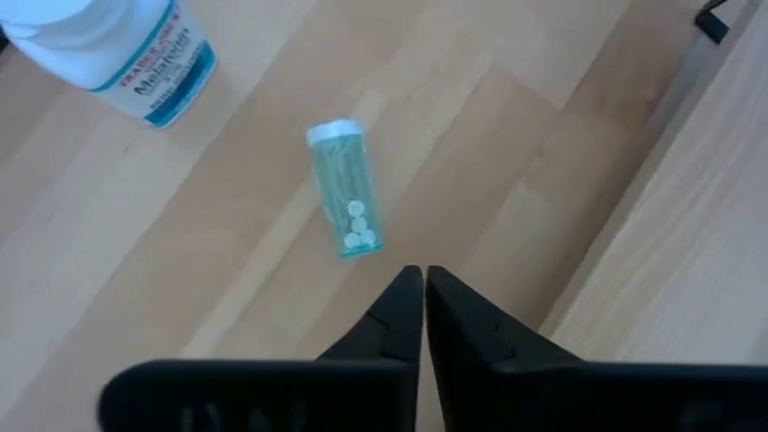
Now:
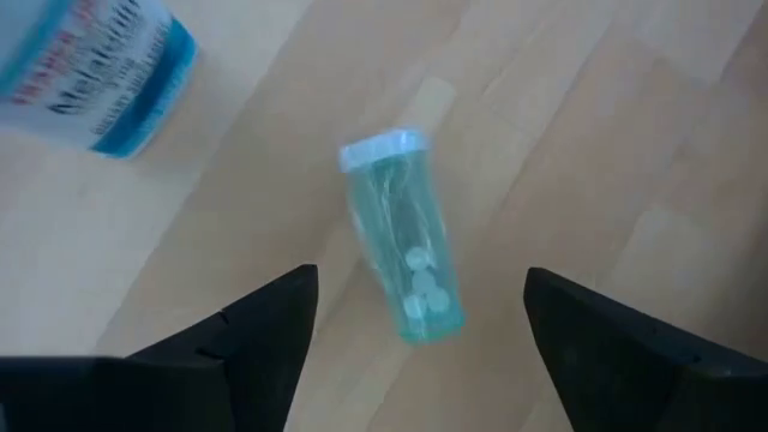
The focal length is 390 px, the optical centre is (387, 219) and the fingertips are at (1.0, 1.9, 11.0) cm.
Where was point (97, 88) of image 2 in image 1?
[160, 80]
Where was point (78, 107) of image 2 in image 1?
[148, 90]
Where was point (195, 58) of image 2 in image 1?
[214, 65]
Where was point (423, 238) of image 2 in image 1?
[359, 195]
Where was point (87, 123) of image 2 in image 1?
[149, 100]
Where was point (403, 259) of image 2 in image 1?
[346, 208]
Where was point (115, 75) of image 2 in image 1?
[170, 73]
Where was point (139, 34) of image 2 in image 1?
[186, 49]
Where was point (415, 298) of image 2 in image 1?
[353, 235]
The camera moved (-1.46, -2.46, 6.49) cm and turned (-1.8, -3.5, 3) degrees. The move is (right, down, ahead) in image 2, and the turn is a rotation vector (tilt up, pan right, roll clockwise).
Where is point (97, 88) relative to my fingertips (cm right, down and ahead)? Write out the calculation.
Same point in image 1: (160, 80)
Lens distortion: small
With the camera's turn undone = (160, 80) rotated by (1.8, 3.5, -3) degrees = (182, 82)
Shift in x = 182 - 97 = 85 px
Pixels from centre = 182 - 387 = -205 px
Depth = (focal length * move right - pixels from centre * move ahead) / shift = (390 * (-1.46) - (-205) * 6.49) / 85 = (-569.4 - (-1330.45)) / 85 = 761.05 / 85 = 9.0 cm
Right of the camera = (x - centre x) * depth / focal length = (97 - 387) * 9.0 / 390 = -6.7 cm
Down from the camera = (y - centre y) * depth / focal length = (88 - 219) * 9.0 / 390 = -3.0 cm
From the fingertips = (right, down, depth) - fingertips = (-6.7, -3.0, 9.0) - (1.0, 1.9, 11.0) = (-7.7, -4.9, -2.0) cm
If I closed now, would that point be between the fingertips? no
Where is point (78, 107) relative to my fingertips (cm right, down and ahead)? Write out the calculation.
Same point in image 1: (148, 90)
Lens distortion: small
With the camera's turn undone = (148, 90) rotated by (1.8, 3.5, -3) degrees = (171, 93)
Shift in x = 171 - 78 = 93 px
Pixels from centre = 171 - 387 = -216 px
Depth = (focal length * move right - pixels from centre * move ahead) / shift = (390 * (-1.46) - (-216) * 6.49) / 93 = (-569.4 - (-1401.84)) / 93 = 832.44 / 93 = 9.0 cm
Right of the camera = (x - centre x) * depth / focal length = (78 - 387) * 9.0 / 390 = -7.1 cm
Down from the camera = (y - centre y) * depth / focal length = (107 - 219) * 9.0 / 390 = -2.6 cm
From the fingertips = (right, down, depth) - fingertips = (-7.1, -2.6, 9.0) - (1.0, 1.9, 11.0) = (-8.1, -4.5, -2.0) cm
If I closed now, would that point be between the fingertips? no
